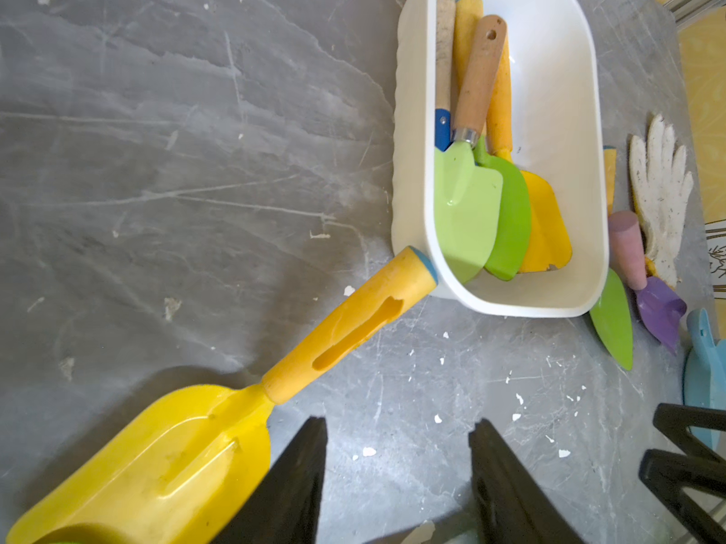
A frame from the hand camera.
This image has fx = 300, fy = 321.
- Would cropping away the left half of this picture keep the part of the storage box at pixel [560, 94] in view?
= yes
- Would you disagree or agree with calling it a mistake to say the scoop-bladed shovel at pixel [293, 375] is right of the gripper from the camera's view?
= agree
